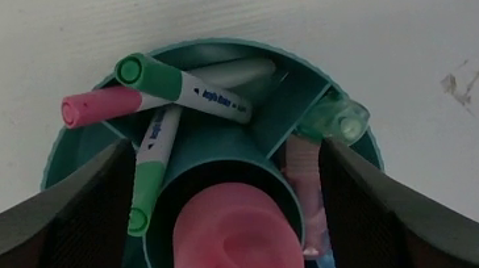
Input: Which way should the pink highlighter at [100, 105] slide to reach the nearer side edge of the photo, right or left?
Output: left
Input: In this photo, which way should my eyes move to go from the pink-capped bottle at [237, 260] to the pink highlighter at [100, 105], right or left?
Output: left
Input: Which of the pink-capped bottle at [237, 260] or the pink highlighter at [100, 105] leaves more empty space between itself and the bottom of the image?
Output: the pink highlighter
